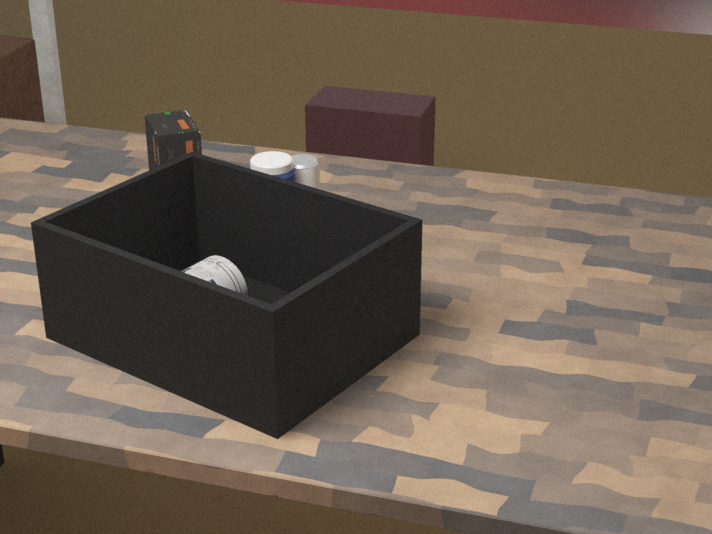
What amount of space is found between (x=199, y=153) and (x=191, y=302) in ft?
1.53

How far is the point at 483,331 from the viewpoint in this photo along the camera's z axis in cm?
166.8

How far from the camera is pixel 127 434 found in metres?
1.46

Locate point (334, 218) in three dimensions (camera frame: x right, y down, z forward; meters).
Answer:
(-0.028, -0.065, 1.658)

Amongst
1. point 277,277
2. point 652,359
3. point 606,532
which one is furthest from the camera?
point 277,277

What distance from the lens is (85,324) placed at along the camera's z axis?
159.1cm

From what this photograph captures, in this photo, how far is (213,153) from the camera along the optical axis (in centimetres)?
224.4

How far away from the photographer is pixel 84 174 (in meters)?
2.16

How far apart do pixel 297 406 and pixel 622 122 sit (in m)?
3.61

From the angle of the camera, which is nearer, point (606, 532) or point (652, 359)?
point (606, 532)

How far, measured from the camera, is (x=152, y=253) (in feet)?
5.79

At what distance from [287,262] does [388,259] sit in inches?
9.64

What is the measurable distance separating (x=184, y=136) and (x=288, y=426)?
22.37 inches

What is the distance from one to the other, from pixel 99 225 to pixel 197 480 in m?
0.42

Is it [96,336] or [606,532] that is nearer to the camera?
[606,532]

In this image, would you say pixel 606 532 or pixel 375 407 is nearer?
pixel 606 532

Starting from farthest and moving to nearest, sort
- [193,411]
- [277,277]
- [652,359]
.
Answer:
[277,277] → [652,359] → [193,411]

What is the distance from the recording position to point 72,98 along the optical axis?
5091mm

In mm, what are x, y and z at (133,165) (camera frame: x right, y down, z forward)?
(-395, -179, 2194)

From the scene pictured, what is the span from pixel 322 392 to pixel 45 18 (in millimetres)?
2472

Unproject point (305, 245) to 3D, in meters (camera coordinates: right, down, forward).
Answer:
(-0.069, -0.030, 1.710)

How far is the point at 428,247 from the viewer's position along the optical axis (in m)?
1.90

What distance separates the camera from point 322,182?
2.12 meters
